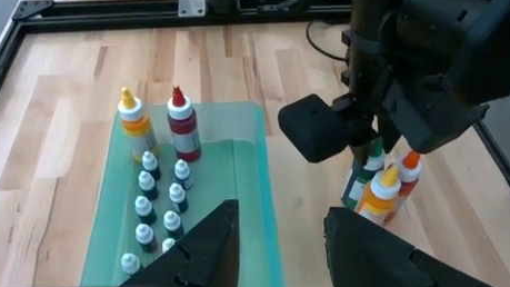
| sideways offset of the red bottle @ (180, 110) from fingertips | 9.7 centimetres left |
| approach-axis distance from fingertips to the taller yellow bottle @ (136, 122) | 31.5 centimetres |
| finger-to-shallow translucent teal tray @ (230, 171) gap | 37.4 centimetres |
| TCP to the red bottle @ (180, 110) along tool axis | 31.4 centimetres |
| the taller yellow bottle @ (136, 122) left or right of hand | left |
